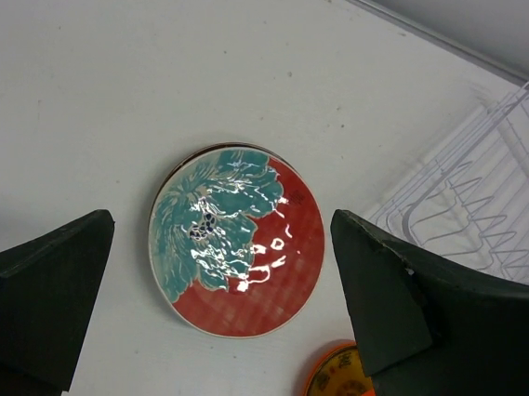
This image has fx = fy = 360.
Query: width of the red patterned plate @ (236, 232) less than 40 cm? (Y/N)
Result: Y
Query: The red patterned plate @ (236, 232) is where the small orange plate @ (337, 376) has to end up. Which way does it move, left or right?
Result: left
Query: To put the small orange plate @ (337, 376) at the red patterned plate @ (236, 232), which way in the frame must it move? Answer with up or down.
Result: up
